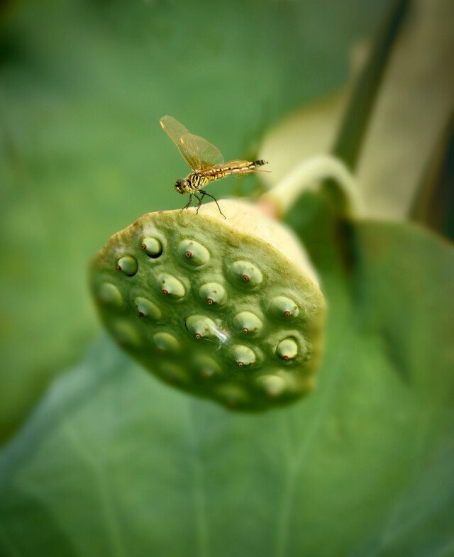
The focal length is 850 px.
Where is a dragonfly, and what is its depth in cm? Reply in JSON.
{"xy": [202, 162], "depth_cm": 32.9}
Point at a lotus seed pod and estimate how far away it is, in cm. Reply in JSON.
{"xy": [214, 304], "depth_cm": 32.3}
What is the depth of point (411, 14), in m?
0.426
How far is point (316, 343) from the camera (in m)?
0.330
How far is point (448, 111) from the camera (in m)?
0.435
